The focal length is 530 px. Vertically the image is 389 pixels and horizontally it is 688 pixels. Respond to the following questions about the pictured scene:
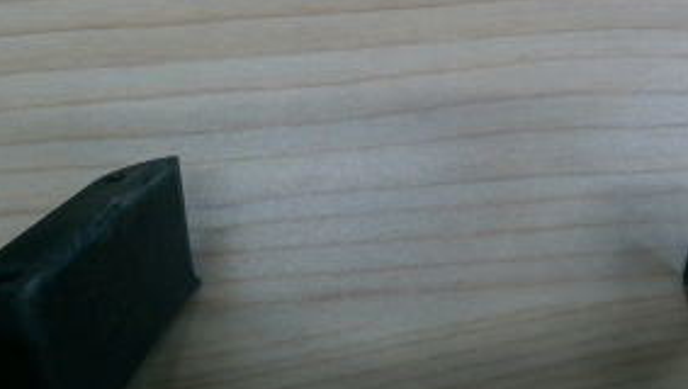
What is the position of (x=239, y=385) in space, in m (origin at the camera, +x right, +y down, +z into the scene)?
(-0.018, 0.033, 0.095)

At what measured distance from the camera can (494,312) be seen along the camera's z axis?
0.10 metres

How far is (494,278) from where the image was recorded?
99 millimetres

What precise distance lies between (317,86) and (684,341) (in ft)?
0.29

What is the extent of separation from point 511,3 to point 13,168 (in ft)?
0.38

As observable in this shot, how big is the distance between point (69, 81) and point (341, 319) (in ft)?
0.26

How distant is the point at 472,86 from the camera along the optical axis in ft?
0.38

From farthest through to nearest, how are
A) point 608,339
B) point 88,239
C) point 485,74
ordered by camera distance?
point 485,74
point 608,339
point 88,239

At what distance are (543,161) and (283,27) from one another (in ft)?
0.22

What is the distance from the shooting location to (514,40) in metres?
0.12

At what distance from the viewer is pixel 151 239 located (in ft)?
0.25

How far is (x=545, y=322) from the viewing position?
0.10 metres

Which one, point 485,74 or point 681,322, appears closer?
point 681,322

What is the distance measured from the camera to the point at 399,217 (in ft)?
0.34

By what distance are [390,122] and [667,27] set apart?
0.235 feet

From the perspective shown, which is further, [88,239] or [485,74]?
[485,74]

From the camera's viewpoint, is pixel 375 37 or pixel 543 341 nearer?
pixel 543 341

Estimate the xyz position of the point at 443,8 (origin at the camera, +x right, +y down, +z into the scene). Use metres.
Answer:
(0.024, -0.045, 0.123)

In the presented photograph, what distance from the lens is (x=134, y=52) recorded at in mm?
122

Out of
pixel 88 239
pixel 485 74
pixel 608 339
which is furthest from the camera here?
pixel 485 74

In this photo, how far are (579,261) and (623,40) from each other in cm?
5.6

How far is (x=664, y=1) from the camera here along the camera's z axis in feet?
0.39

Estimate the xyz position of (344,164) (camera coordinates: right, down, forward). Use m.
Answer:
(0.000, -0.006, 0.109)
